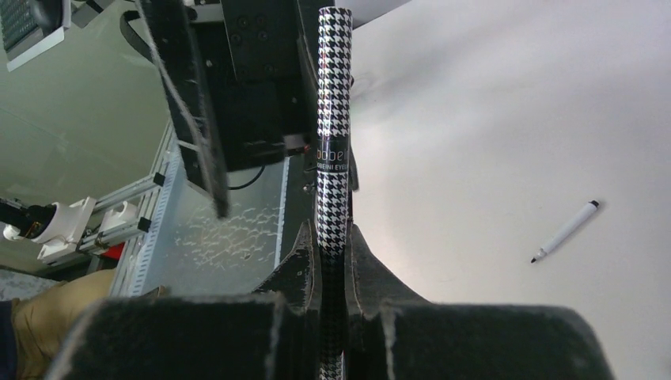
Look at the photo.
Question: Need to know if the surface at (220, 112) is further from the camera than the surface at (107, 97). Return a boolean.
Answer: False

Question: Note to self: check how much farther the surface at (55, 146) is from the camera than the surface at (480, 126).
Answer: 106.5cm.

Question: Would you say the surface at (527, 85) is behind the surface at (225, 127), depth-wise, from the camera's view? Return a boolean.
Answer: True

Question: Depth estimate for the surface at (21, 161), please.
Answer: 150.5cm.

